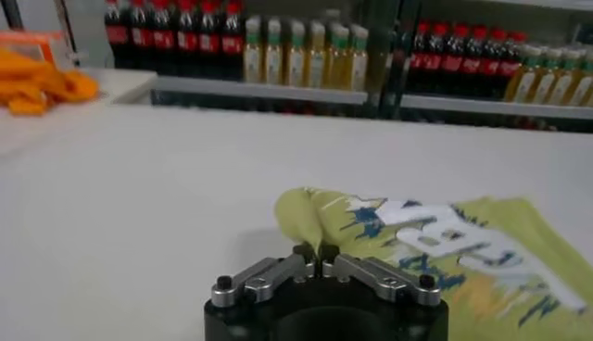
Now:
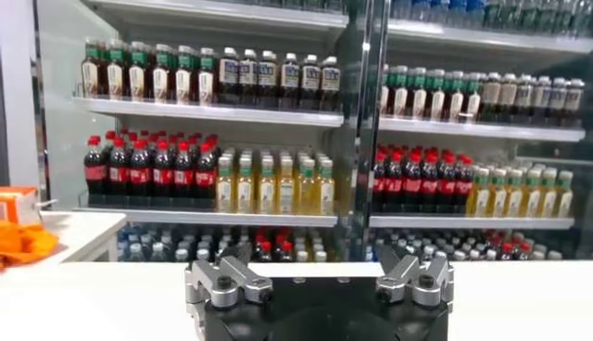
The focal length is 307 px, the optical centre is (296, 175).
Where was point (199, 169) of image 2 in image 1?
[226, 34]
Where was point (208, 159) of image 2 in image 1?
[235, 23]
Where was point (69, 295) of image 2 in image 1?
[121, 126]
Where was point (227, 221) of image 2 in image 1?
[254, 93]
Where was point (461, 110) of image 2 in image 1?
out of view
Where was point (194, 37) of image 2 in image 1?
out of view
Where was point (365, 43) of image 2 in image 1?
out of view
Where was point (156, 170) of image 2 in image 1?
[180, 34]
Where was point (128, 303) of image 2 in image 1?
[178, 135]
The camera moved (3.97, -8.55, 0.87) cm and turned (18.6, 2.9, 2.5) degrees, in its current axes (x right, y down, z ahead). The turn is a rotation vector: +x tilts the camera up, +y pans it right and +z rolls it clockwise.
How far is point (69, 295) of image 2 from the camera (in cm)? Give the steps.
In image 1: (121, 126)
Lens distortion: small
Without the rotation = (121, 126) rotated by (-18.6, -2.9, -2.5) degrees = (99, 235)
Shift in y = 235 − 295 = -60 px
Pixels from centre = 235 − 175 = 60 px
Depth = (focal length × move down − pixels from centre × move ahead) ÷ shift = (307 × (-8.55) − 60 × 0.87) ÷ (-60) = (-2624.85 − 52.2) ÷ (-60) = -2677.05 ÷ (-60) = 44.6 cm
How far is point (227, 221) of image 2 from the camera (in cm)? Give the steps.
In image 1: (254, 93)
Lens distortion: small
Without the rotation = (254, 93) rotated by (-18.6, -2.9, -2.5) degrees = (238, 196)
Shift in y = 196 − 221 = -25 px
Pixels from centre = 196 − 175 = 21 px
Depth = (focal length × move down − pixels from centre × move ahead) ÷ shift = (307 × (-8.55) − 21 × 0.87) ÷ (-25) = (-2624.85 − 18.27) ÷ (-25) = -2643.12 ÷ (-25) = 105.7 cm
